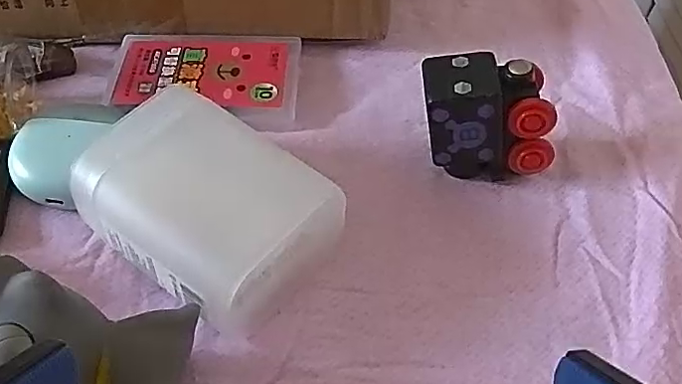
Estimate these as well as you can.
[request] If the photo were mistakenly rotated 180 degrees and then flipped left-to-right, which side of centre would the pink cloth seen at <493, 294> be on, right or left?
[reply] right
[request] Scanning this image right to left, as in Arabic, would you reach the pink cloth seen at <493, 294> before or after the centre?
[reply] before
